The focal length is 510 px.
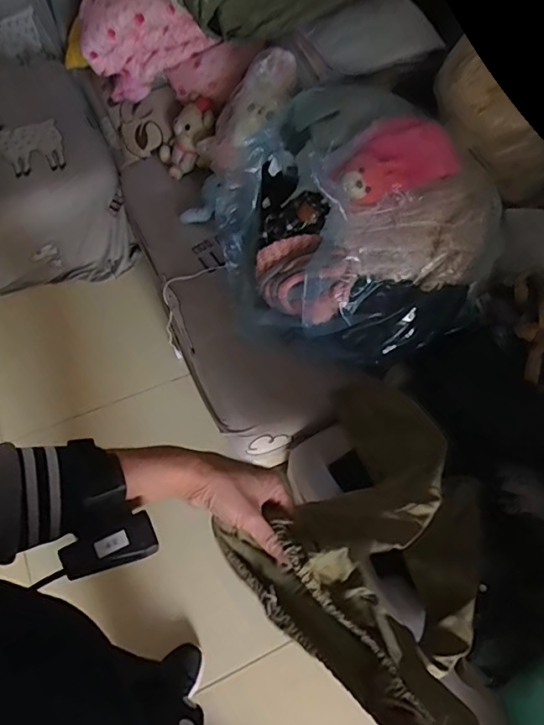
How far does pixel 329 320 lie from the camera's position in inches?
42.28

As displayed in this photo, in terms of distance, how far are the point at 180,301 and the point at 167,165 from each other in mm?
490

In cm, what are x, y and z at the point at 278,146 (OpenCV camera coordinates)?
(1.4, -47.1, 110.8)

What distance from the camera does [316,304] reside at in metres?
1.069

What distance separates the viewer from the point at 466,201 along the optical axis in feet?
3.325

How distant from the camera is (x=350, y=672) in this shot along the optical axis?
437mm

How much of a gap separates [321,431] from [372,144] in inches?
23.21

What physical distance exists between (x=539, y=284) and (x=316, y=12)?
869 millimetres

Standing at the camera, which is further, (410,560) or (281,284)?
(281,284)

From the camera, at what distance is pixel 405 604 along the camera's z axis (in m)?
0.830

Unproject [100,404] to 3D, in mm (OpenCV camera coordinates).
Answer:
(-515, 127, 1524)

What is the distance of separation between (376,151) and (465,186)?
200 mm

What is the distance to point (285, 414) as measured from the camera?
44.33 inches

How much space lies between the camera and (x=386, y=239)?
3.327 ft

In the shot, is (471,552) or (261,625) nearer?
(471,552)

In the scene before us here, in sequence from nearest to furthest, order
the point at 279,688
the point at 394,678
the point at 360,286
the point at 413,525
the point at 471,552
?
the point at 394,678 → the point at 413,525 → the point at 471,552 → the point at 360,286 → the point at 279,688

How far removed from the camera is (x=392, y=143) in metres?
0.982

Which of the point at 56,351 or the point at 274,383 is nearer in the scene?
the point at 274,383

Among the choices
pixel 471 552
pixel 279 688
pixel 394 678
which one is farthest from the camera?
pixel 279 688

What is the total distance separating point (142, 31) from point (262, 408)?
1.152m

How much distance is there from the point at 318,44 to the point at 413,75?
0.791ft

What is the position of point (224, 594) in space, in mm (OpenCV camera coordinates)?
(-111, 546, 1194)

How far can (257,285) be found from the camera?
1.193 metres
